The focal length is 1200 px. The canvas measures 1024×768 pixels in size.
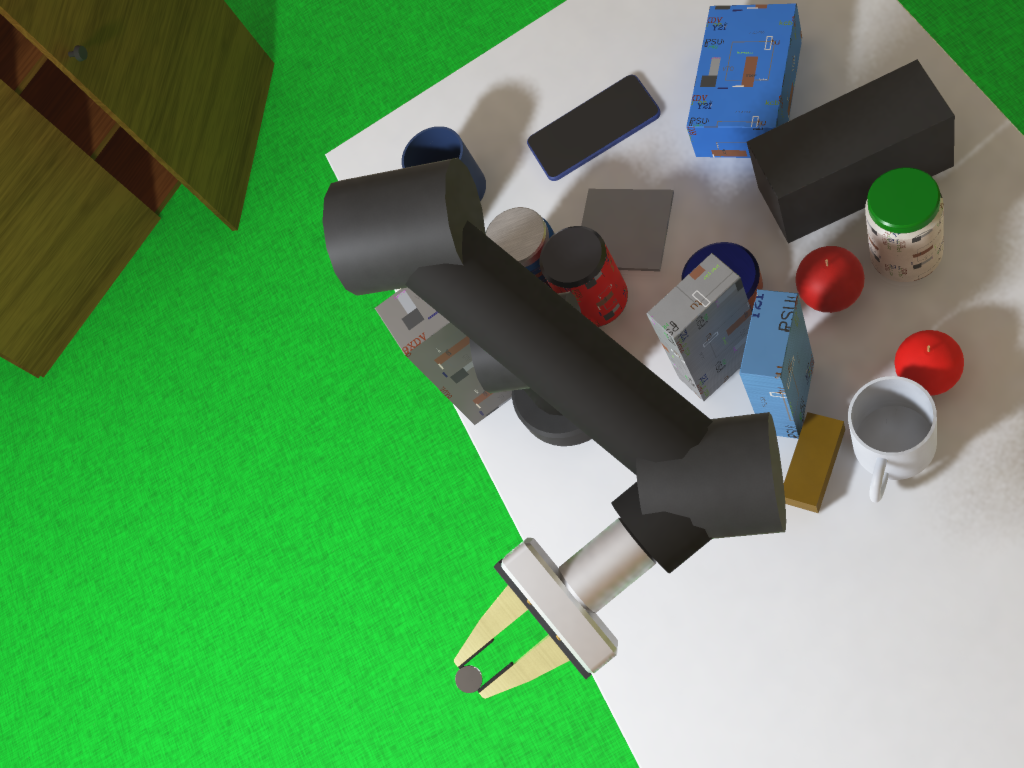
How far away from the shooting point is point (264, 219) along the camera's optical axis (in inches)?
103.47

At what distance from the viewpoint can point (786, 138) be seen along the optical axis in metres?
1.27

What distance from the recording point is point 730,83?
135.5 centimetres

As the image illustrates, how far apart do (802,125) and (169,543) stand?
5.274ft

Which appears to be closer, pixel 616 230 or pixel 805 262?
pixel 805 262

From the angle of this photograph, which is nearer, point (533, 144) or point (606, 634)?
point (606, 634)

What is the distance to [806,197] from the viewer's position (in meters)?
1.26

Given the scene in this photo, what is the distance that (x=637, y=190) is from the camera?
1409 mm

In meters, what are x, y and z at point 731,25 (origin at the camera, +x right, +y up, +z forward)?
(0.252, 0.412, 1.384)

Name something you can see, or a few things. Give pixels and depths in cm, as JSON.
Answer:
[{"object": "coin", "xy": [468, 679], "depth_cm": 91.9}]

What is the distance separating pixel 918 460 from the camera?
3.795 feet

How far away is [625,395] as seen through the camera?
875 millimetres

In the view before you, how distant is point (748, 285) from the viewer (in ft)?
4.22

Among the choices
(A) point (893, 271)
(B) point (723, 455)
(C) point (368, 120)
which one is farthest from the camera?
(C) point (368, 120)

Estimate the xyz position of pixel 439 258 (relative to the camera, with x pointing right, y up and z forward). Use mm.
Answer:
(-53, 91, 876)

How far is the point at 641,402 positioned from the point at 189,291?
1.93m

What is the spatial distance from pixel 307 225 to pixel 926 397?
66.89 inches

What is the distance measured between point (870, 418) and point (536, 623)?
3.288 feet
